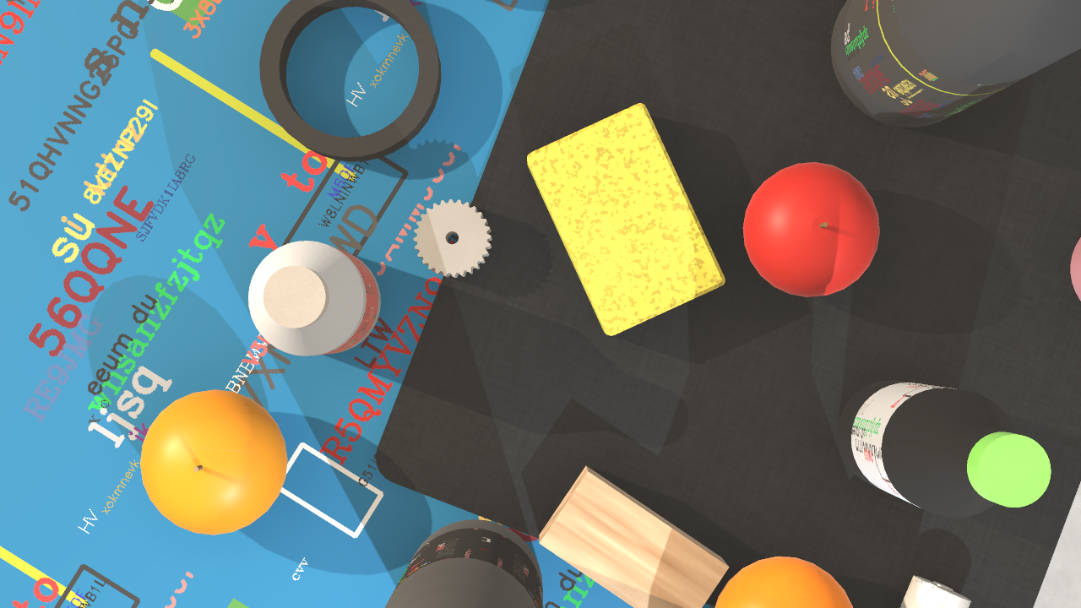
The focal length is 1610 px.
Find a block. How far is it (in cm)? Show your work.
Pixel: (630, 547)
Edges: (561, 503), (706, 601)
Size in pixels = sqrt((706 - 561)^2 + (601 - 503)^2) = 175 px
Real size: about 9.3 cm
Depth = focal length * real size / size in pixels = 1610 * 9.3 / 175 = 85.6 cm
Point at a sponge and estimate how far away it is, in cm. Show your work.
Pixel: (625, 219)
Edges: (583, 128), (666, 310)
Size in pixels = sqrt((666 - 583)^2 + (310 - 128)^2) = 200 px
Real size: about 10.7 cm
Depth = focal length * real size / size in pixels = 1610 * 10.7 / 200 = 86.1 cm
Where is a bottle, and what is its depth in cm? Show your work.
Pixel: (313, 299)
Edges: (314, 241), (314, 355)
Size in pixels = 355 - 241 = 114 px
Real size: about 5.6 cm
Depth = focal length * real size / size in pixels = 1610 * 5.6 / 114 = 79.1 cm
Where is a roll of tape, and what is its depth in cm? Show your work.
Pixel: (353, 146)
Edges: (260, 81), (440, 81)
Size in pixels = 440 - 260 = 180 px
Real size: about 9.8 cm
Depth = focal length * real size / size in pixels = 1610 * 9.8 / 180 = 87.7 cm
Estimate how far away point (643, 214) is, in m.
0.857
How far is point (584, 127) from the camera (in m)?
0.860
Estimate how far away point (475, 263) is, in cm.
86.7
